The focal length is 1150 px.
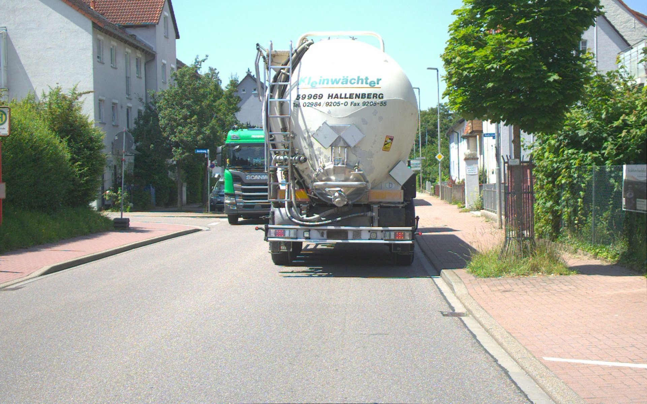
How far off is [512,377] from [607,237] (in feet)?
39.0

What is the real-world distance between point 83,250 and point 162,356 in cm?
1492

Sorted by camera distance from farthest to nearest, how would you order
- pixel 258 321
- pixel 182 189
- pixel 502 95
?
1. pixel 182 189
2. pixel 502 95
3. pixel 258 321

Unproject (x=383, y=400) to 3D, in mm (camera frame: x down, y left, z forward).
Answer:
(1421, -438, 8145)

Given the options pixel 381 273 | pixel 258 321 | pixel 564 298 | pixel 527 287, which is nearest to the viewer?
pixel 258 321

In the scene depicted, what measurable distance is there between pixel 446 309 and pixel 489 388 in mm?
5427

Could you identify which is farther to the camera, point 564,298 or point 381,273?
point 381,273

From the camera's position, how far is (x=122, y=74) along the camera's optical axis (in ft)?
177

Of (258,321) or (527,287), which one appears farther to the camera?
(527,287)

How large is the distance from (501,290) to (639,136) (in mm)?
6809

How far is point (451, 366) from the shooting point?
31.9 ft

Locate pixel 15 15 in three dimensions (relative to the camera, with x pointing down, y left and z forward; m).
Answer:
(-8.01, 13.48, 50.92)

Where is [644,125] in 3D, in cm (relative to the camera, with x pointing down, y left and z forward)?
(-133, -594, 2121)

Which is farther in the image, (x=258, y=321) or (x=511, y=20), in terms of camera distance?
(x=511, y=20)

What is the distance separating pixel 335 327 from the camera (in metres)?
12.3

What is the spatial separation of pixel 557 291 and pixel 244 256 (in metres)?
9.29

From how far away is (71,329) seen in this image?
12244 millimetres

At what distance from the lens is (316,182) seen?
18.1 m

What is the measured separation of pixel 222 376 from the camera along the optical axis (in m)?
9.10

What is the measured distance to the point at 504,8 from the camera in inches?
645

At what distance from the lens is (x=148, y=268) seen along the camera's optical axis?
68.2 feet

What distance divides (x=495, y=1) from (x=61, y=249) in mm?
12071

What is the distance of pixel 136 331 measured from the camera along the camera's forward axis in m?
11.8
